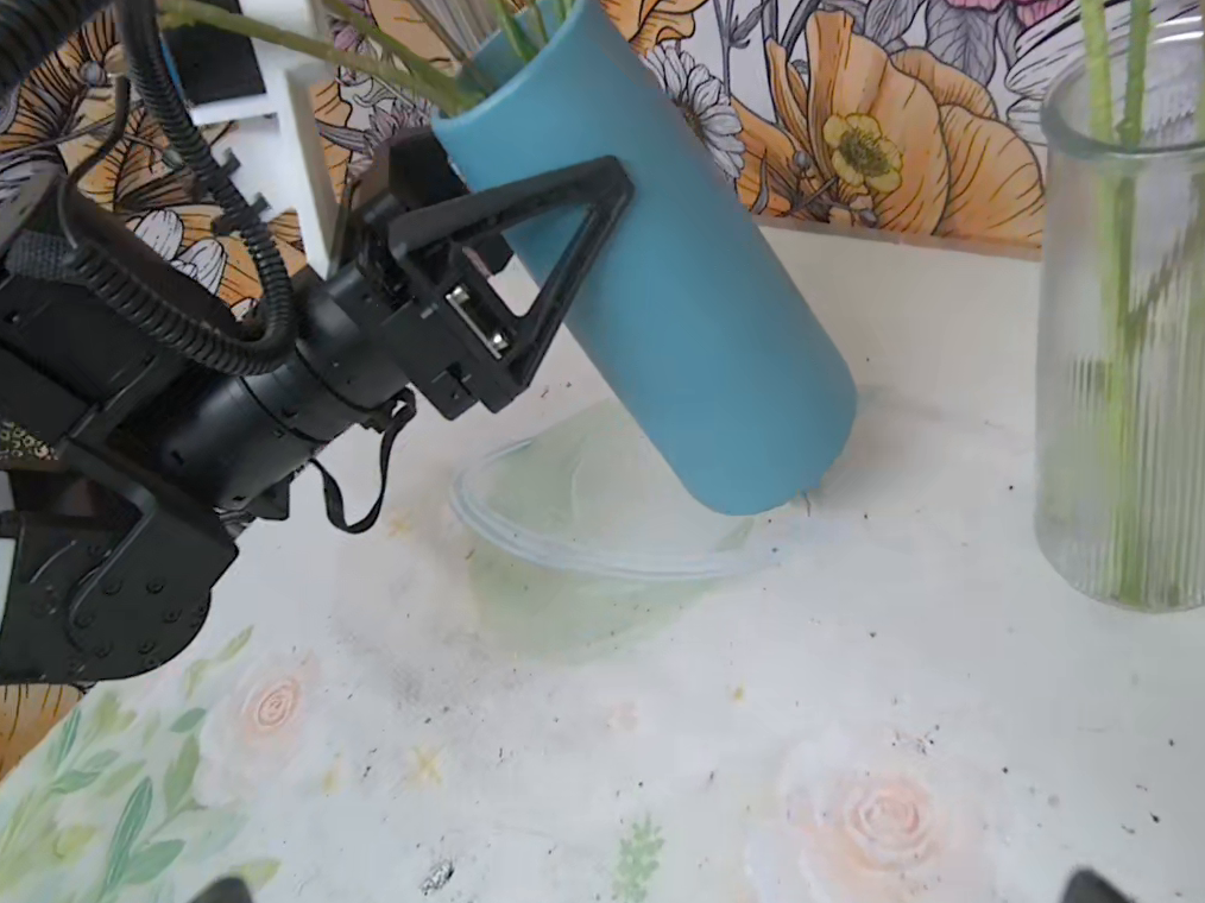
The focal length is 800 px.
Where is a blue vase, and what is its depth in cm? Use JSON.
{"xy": [704, 340], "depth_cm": 32.2}
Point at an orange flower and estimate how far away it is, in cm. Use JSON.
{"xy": [894, 151], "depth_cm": 54.0}
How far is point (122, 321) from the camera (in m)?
0.266
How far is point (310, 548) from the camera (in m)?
0.586
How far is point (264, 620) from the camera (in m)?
0.558
